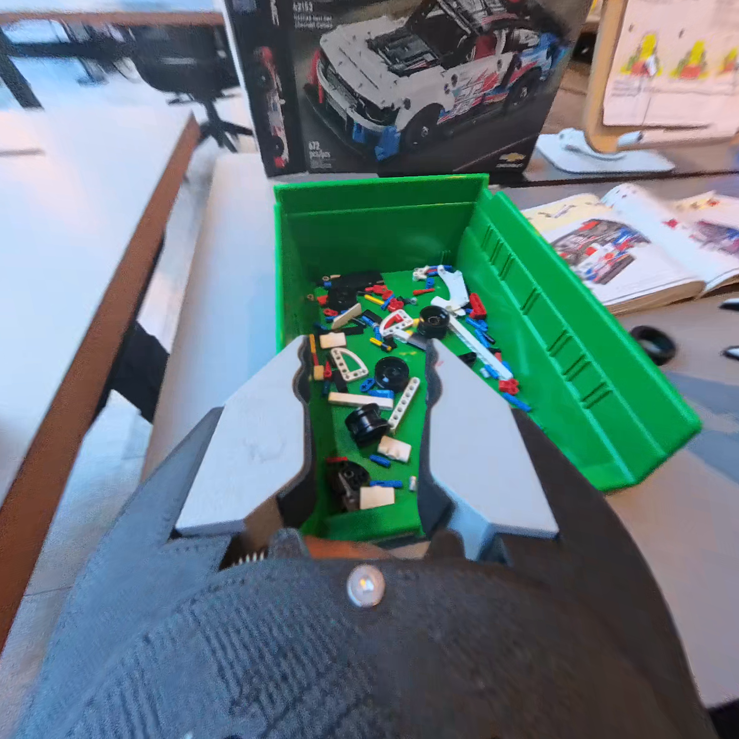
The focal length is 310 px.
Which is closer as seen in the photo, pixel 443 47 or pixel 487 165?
pixel 443 47

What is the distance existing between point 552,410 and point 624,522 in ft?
0.297

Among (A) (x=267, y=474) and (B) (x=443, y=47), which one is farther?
(B) (x=443, y=47)

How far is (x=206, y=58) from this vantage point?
1.466 metres

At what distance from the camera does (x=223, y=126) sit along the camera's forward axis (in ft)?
6.271

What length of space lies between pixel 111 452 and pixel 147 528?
114.0cm

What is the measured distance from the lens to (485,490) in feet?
0.226

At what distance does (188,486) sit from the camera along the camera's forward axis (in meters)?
0.069

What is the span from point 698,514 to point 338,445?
274 mm

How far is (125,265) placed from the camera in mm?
266

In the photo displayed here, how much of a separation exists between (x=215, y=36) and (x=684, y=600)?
88.27 inches

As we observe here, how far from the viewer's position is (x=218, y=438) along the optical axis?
8.2 cm

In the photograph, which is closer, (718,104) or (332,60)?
(332,60)

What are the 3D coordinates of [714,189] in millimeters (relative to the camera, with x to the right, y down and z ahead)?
(593, -309, 533)

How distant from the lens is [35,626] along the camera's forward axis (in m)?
0.688

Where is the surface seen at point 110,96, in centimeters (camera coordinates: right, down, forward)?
(-220.8, -232.3, 264.1)

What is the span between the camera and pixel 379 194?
30.5 cm

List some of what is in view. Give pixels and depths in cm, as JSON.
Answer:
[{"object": "black tyre", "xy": [654, 344], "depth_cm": 32.2}, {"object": "green bin", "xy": [532, 304], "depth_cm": 26.0}]
